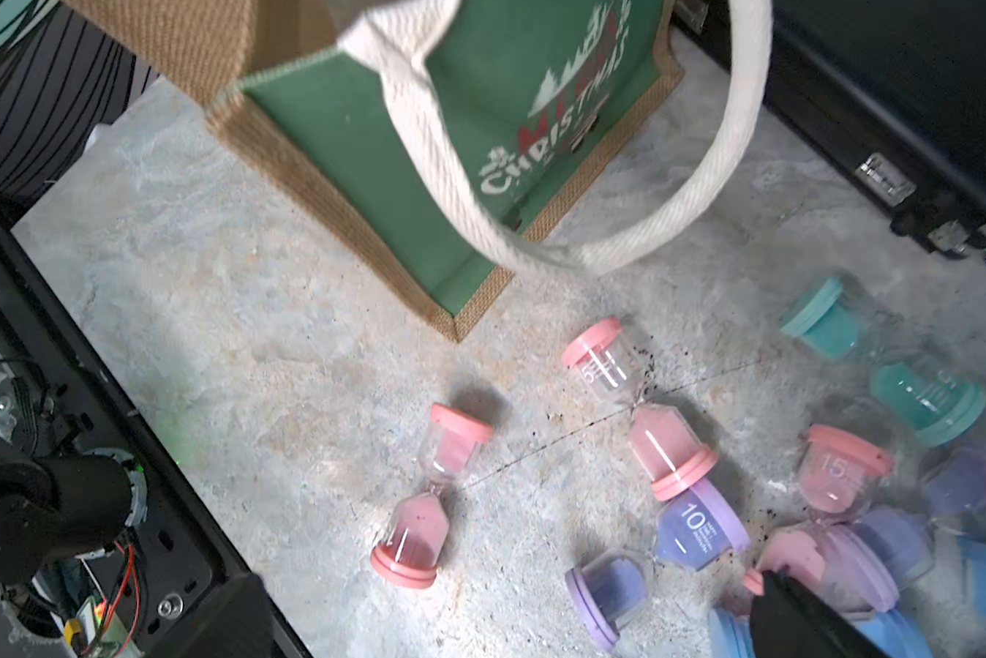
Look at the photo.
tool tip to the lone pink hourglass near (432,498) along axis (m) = 0.18
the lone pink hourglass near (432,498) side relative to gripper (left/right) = left
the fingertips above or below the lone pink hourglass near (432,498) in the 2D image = below
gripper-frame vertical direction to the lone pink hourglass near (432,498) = down
